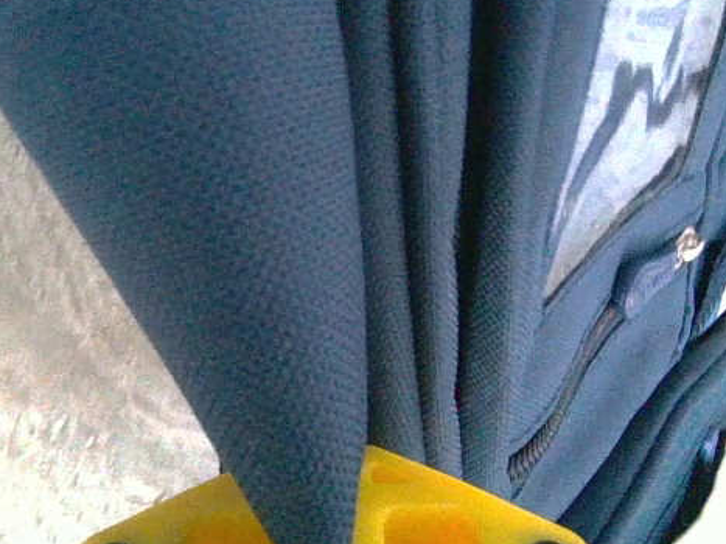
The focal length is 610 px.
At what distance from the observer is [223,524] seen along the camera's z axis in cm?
7.1

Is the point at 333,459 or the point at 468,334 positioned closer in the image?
the point at 333,459

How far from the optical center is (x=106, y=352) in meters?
0.146

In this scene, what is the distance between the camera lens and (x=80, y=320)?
0.452 ft

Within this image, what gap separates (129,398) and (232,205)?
112 mm

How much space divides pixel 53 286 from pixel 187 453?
7.3cm

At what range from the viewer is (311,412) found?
0.065 m

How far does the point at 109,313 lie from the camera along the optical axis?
0.142m

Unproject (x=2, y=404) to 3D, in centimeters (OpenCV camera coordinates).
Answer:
(-8.1, 3.0, 13.1)

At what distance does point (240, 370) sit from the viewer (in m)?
0.064

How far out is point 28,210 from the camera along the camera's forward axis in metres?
0.119

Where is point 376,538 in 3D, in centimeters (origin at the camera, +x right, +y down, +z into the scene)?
(0.1, 2.9, 6.7)

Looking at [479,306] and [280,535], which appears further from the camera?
[479,306]

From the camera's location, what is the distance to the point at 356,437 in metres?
0.070

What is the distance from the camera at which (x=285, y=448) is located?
2.52 inches

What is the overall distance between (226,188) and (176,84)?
12mm

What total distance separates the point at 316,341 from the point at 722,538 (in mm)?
893

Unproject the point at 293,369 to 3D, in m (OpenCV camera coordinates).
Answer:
(-0.007, 0.010, 0.064)

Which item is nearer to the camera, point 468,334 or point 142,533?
point 142,533
